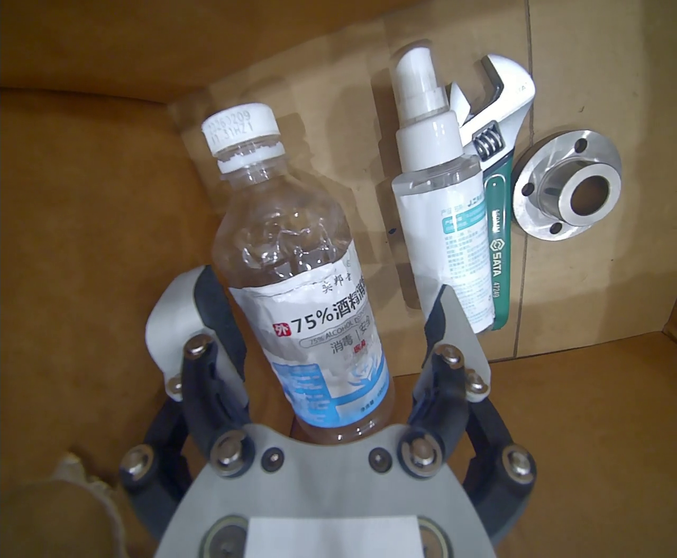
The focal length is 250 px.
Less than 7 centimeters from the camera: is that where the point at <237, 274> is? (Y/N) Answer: N
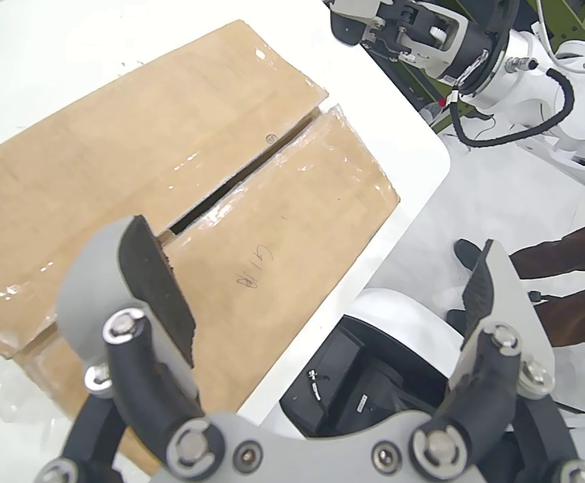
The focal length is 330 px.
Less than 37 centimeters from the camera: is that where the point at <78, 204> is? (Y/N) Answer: Y
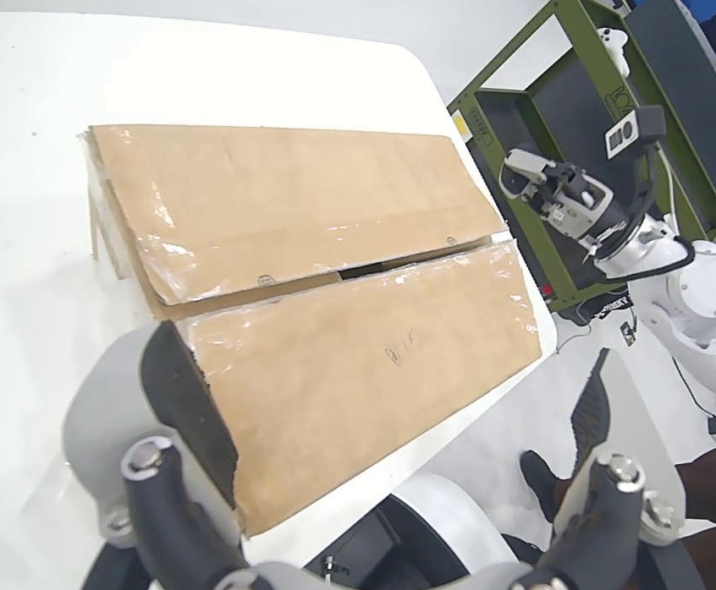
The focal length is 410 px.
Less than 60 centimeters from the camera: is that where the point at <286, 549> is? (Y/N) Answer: Y
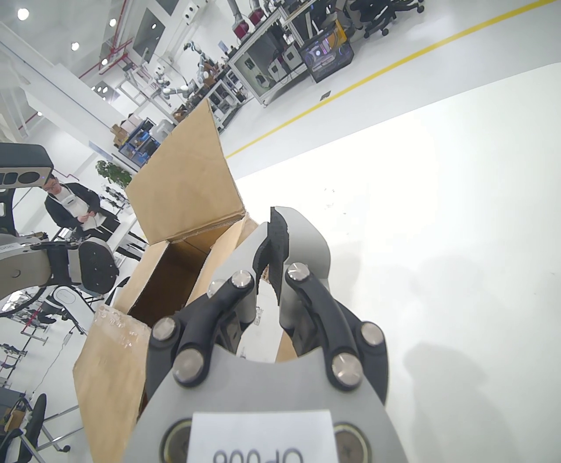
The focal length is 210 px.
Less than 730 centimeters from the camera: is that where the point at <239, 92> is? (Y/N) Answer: Y
